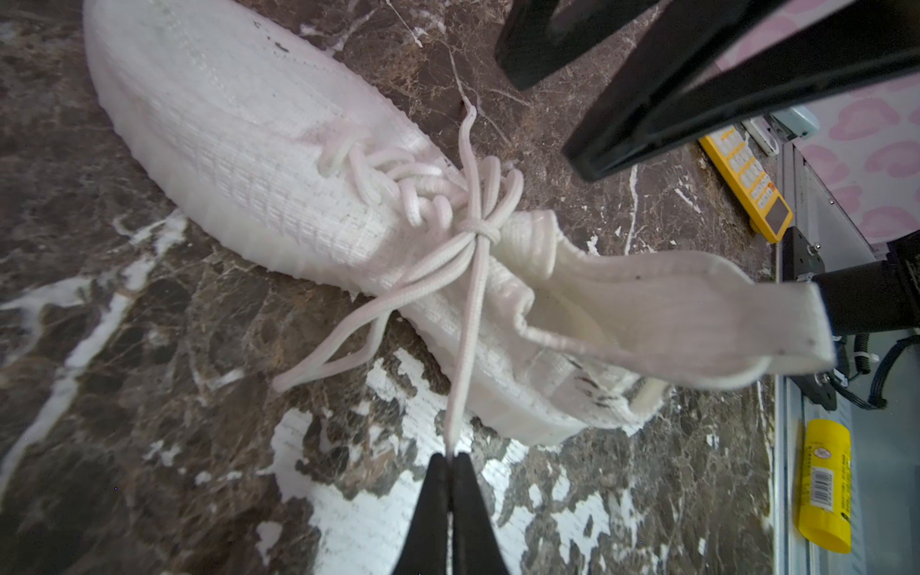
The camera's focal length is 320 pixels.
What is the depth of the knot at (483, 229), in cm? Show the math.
Actual size ≈ 1.3 cm
Opposite edges: (462, 221), (500, 236)
Size in pixels = √((500 - 462)² + (236 - 221)²) = 41 px
Depth = focal length · actual size / size in pixels = 320 · 1.3 / 41 = 10.1 cm
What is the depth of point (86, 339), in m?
0.10
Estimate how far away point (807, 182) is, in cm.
48.5
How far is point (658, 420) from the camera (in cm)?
21.3
